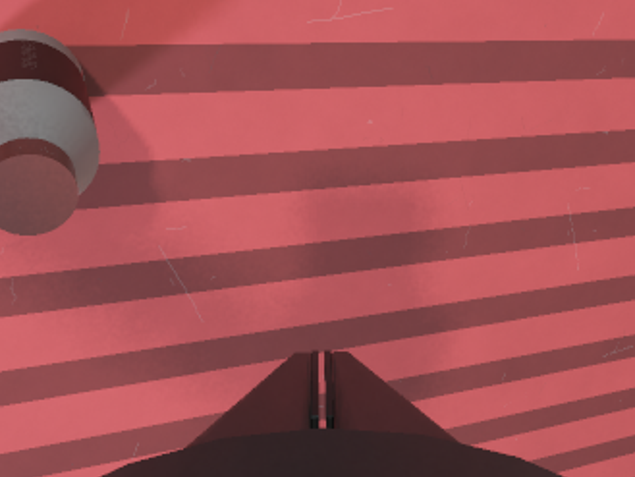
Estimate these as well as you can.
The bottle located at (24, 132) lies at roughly 246 millimeters from the camera.
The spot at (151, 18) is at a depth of 326 millimeters.
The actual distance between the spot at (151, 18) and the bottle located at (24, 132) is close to 105 millimeters.
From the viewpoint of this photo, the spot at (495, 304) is 503 millimeters away.
